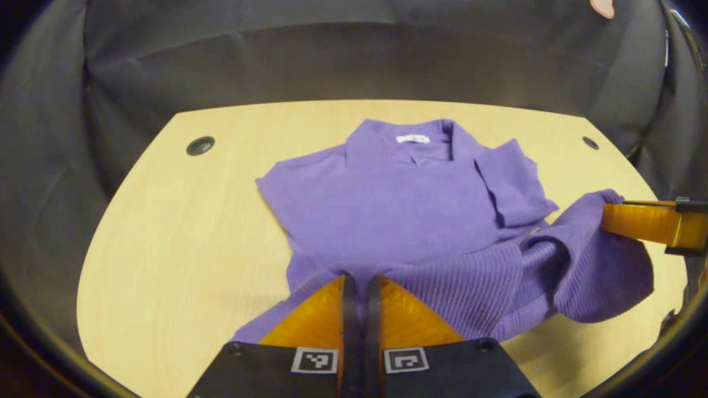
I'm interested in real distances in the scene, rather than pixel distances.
Between the spot at pixel column 462, row 157 and the spot at pixel column 184, row 267, the distance is 39.6 cm.
Between the spot at pixel column 477, row 191 and the spot at pixel column 218, row 140, the distance is 41.8 cm.
Between the spot at pixel column 341, row 348 and the spot at pixel column 395, row 164, the distance is 28.0 cm.
Between the spot at pixel column 341, row 348 and the spot at pixel column 395, row 164, the nearer to the camera turns out to be the spot at pixel column 341, row 348.
